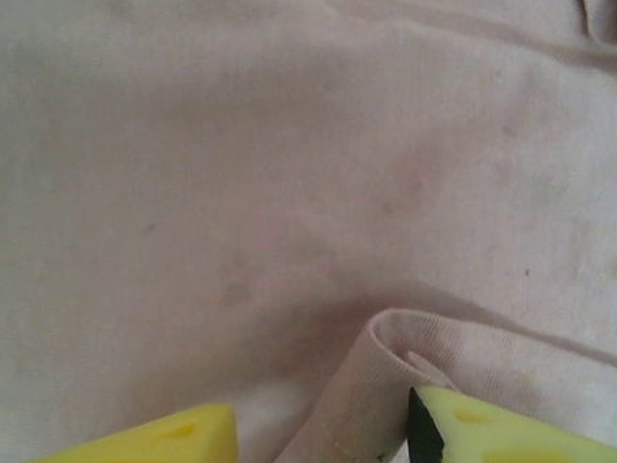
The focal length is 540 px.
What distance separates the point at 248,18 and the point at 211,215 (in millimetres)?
41

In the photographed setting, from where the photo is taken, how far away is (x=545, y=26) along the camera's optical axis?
113 millimetres

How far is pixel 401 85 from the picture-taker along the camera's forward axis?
111 mm

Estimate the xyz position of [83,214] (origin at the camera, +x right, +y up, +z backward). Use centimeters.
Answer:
(-4.5, 0.3, -10.8)

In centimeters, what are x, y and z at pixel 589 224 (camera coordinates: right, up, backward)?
(6.2, 0.2, -11.8)

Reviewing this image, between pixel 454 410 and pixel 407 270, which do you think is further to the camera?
pixel 407 270

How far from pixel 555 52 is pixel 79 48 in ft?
0.325

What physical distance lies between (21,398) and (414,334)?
0.081 m

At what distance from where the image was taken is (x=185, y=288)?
0.364ft

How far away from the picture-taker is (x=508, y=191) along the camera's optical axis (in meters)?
0.115

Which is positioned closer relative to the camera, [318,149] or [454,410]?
[454,410]

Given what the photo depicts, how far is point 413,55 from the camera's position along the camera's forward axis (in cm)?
11.1

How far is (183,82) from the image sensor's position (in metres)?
0.107

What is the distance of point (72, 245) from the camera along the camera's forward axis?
0.108 m

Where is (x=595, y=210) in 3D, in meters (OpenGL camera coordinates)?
(0.064, 0.005, -0.118)

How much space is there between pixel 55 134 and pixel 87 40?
0.020 meters

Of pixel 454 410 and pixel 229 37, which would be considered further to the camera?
pixel 229 37

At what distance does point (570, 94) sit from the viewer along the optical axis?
115 millimetres

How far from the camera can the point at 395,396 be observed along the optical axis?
0.305ft

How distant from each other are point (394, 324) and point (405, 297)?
0.012 metres

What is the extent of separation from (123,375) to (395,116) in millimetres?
78
